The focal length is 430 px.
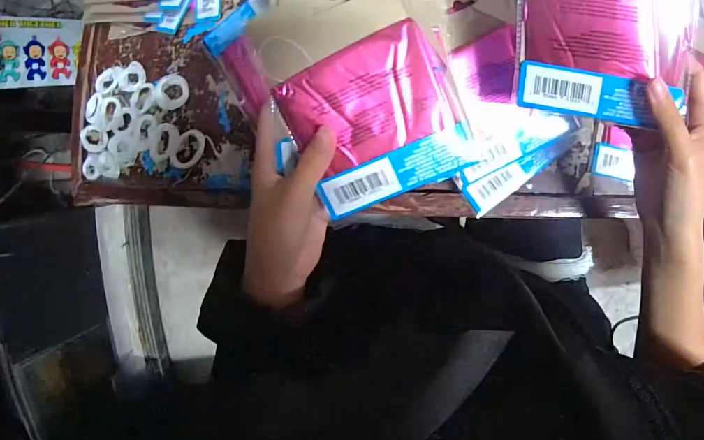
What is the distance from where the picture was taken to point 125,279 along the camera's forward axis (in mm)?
1147

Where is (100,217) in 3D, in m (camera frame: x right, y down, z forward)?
(-0.715, 0.003, 1.067)

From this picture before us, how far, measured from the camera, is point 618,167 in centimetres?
34.7

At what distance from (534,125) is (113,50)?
0.471 meters

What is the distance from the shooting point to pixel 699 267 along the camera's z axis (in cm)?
24.6

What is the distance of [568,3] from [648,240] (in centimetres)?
18.5

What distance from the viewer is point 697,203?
22.1 centimetres

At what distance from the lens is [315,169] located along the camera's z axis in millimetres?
283

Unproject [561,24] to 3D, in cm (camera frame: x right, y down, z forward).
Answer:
(12.6, -12.2, 22.4)

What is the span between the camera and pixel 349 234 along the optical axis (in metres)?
0.542

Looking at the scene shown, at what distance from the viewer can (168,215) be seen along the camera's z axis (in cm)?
123.9

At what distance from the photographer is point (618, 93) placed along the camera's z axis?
229 mm

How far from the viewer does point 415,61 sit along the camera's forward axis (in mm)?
266

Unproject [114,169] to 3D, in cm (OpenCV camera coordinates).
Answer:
(-27.5, -5.2, 43.7)
